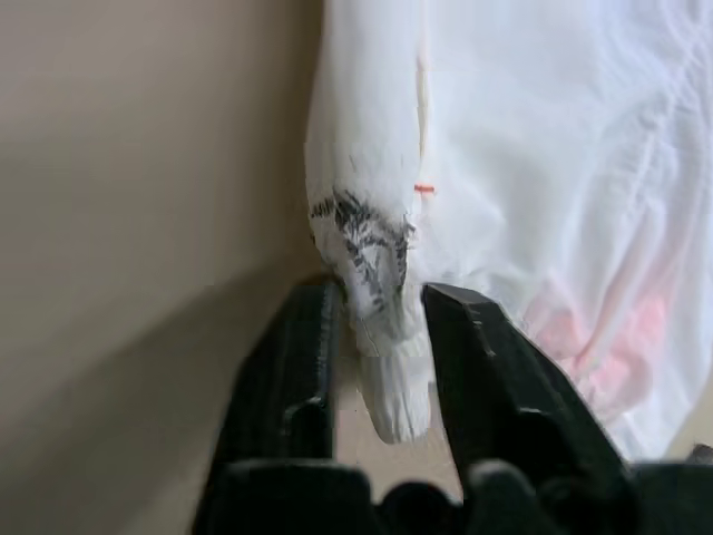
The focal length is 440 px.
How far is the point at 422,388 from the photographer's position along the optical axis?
0.111m

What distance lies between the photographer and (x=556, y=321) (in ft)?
0.560

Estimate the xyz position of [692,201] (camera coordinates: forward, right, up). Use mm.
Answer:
(240, 189, 36)

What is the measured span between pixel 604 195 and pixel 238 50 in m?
0.152

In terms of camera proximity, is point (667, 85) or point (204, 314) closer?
point (204, 314)

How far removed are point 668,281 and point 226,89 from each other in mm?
263

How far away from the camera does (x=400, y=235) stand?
0.300 ft

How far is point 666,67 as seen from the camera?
0.201 metres

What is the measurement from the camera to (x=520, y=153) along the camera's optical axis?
0.145m

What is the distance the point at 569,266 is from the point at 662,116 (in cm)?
10.5

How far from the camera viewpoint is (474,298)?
0.270 ft

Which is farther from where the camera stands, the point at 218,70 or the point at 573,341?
the point at 573,341

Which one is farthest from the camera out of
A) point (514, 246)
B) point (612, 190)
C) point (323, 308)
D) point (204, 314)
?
point (612, 190)

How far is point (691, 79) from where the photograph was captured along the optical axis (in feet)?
0.696

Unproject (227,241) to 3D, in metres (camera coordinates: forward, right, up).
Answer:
(0.101, -0.028, 0.006)

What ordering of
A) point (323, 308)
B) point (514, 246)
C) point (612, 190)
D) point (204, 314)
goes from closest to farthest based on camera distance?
point (323, 308)
point (204, 314)
point (514, 246)
point (612, 190)

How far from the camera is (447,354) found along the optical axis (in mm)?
83

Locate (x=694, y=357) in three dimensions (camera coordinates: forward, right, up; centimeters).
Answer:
(27.9, 22.0, -5.8)

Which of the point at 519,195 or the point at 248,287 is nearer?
the point at 248,287

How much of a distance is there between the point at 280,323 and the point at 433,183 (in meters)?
0.065

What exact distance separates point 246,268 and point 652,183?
20.6cm

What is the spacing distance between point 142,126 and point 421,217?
0.231ft

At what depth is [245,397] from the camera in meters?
0.064
